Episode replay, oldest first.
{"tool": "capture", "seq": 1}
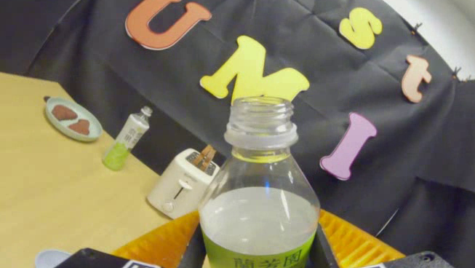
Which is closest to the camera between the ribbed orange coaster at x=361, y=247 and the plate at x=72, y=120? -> the ribbed orange coaster
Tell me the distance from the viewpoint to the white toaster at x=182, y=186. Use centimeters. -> 51.1 cm
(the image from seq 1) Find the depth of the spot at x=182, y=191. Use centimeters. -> 51.3 cm
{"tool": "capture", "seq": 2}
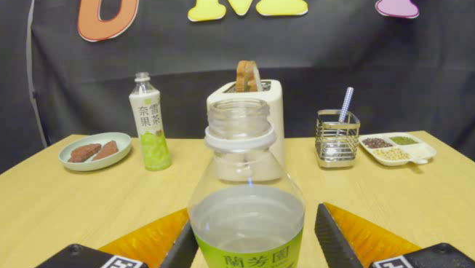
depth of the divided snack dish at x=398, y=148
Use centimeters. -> 42.1 cm
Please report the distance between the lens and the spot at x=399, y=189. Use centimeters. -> 30.8 cm
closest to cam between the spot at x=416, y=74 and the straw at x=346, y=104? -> the straw at x=346, y=104
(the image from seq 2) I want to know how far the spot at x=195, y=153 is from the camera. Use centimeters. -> 52.4 cm
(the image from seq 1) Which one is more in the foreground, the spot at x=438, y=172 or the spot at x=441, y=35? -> the spot at x=438, y=172
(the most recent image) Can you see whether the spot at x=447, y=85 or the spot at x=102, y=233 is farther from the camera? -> the spot at x=447, y=85
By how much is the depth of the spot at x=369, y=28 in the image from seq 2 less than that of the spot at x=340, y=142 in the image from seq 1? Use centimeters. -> 34.7 cm
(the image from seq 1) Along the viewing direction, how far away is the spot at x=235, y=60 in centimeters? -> 82.0 cm
